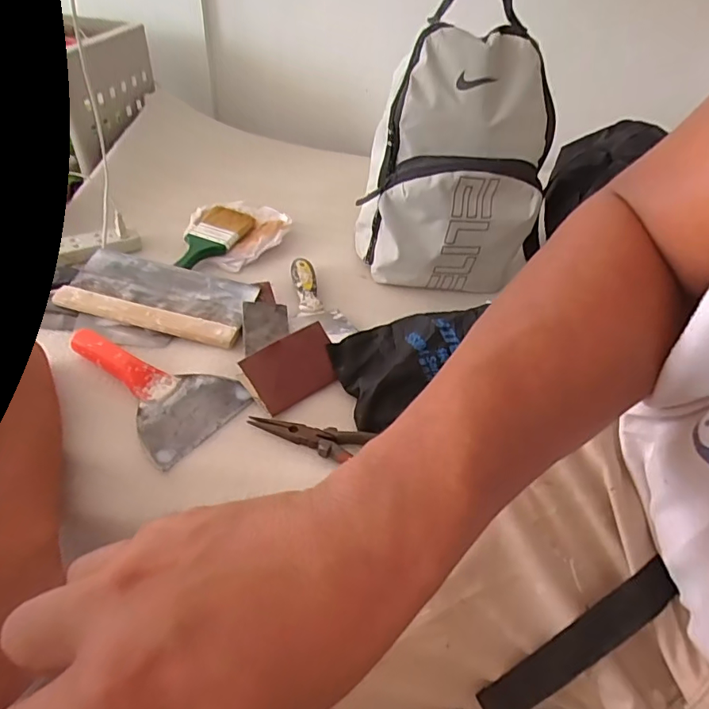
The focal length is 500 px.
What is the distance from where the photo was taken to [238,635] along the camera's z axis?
14.5cm

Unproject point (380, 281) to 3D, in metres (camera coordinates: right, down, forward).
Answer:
(0.040, -0.115, 0.778)

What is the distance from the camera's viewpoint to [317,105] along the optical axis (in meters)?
1.25

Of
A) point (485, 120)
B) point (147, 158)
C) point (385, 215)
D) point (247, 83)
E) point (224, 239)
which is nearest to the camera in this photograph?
point (485, 120)

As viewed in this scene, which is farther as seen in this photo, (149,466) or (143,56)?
(143,56)

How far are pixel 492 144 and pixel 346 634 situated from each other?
611 millimetres

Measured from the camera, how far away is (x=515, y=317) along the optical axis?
9.10 inches

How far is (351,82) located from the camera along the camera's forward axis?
1.15 m

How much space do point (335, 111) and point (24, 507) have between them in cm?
114.0

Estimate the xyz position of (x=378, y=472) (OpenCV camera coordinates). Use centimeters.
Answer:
(0.9, 4.3, 18.0)

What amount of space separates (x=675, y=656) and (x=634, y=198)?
263 mm

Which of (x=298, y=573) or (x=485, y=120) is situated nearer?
(x=298, y=573)

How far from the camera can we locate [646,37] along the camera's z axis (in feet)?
3.33

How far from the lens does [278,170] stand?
3.415 ft

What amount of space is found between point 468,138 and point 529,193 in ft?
0.38

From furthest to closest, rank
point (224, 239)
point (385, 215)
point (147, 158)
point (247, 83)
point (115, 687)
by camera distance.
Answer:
1. point (247, 83)
2. point (147, 158)
3. point (224, 239)
4. point (385, 215)
5. point (115, 687)

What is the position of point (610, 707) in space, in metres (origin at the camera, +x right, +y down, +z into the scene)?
(0.156, 0.215, 0.303)

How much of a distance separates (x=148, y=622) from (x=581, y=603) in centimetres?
29.1

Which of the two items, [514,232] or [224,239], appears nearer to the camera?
[514,232]

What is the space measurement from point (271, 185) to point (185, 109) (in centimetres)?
24.4

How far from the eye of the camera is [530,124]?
616 mm

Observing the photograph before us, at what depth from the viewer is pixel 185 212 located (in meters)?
0.96

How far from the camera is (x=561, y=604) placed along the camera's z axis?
1.070 ft
